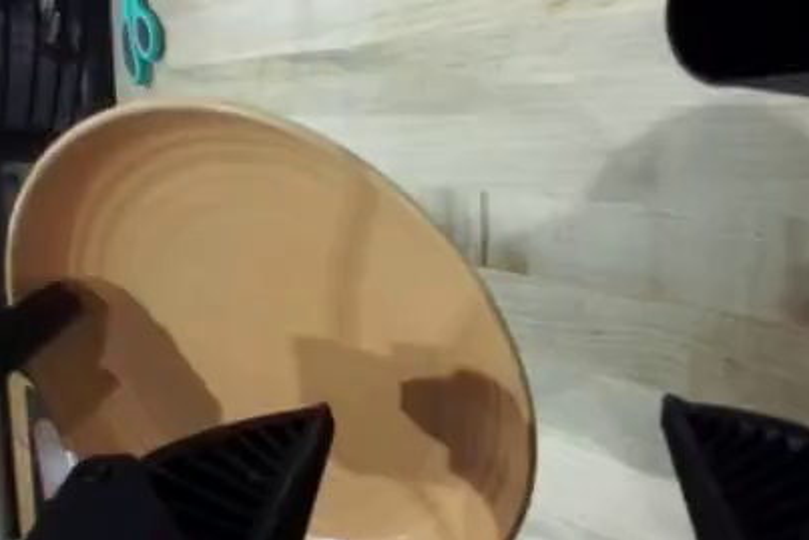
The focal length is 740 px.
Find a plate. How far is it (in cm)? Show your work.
Location: (284, 294)
Endpoints: (29, 176), (521, 517)
Span in the image = sqrt((521 - 29)^2 + (517 - 176)^2) = 599 px
True span: about 16.6 cm
Distance = focal length * true span / span in the image = 740 * 16.6 / 599 = 20.5 cm
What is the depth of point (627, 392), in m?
0.391
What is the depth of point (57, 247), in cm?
22.5
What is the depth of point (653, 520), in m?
0.390
